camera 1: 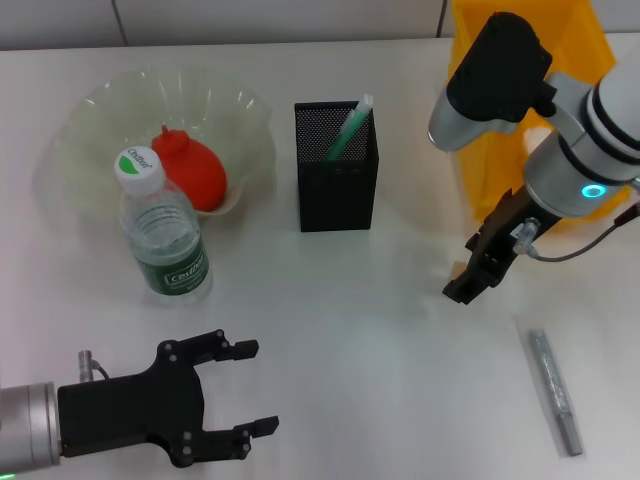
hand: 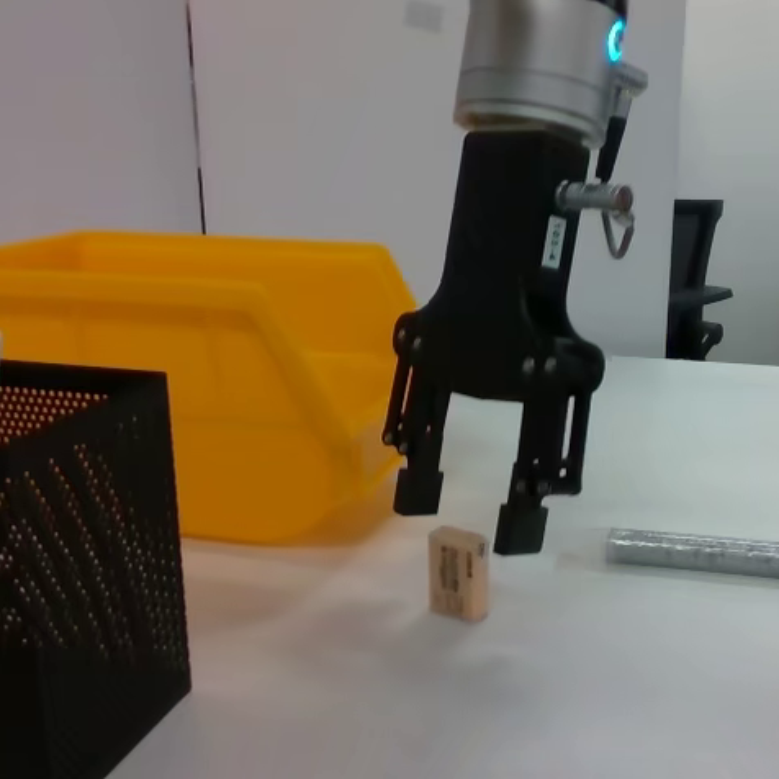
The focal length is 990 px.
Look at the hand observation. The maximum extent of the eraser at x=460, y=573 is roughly 36 mm.
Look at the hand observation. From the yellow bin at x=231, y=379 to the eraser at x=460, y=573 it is 129 mm.
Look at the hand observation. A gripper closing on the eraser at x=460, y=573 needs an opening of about 23 mm.
